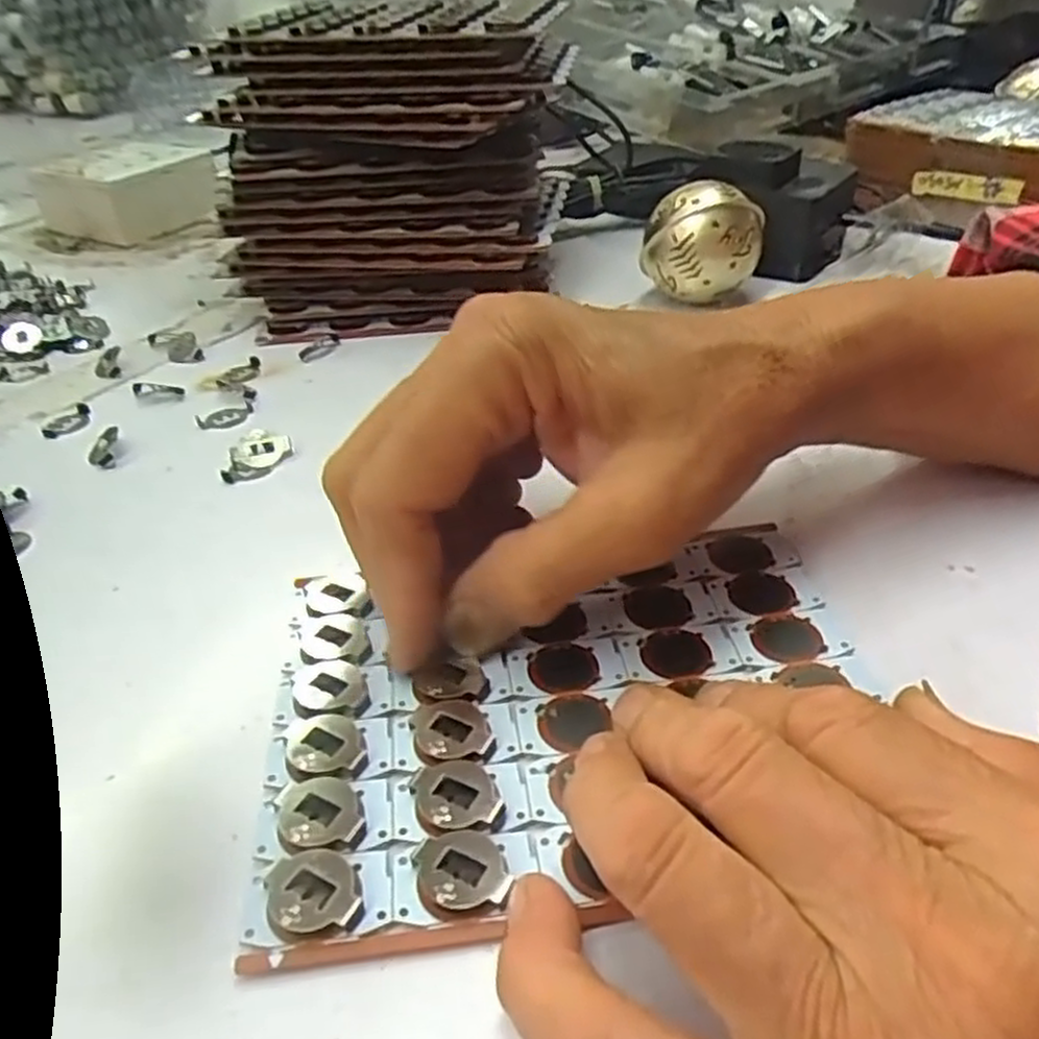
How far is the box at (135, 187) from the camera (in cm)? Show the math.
Opposite edges: (39, 211), (217, 174)
Real span ≈ 12.2 cm
Span in pixels = √((217 − 39)² + (211 − 174)²) = 182 px
Focal length ≈ 820 px
Depth = focal length × real span / span in pixels = 820 × 12.2 / 182 = 55.0 cm
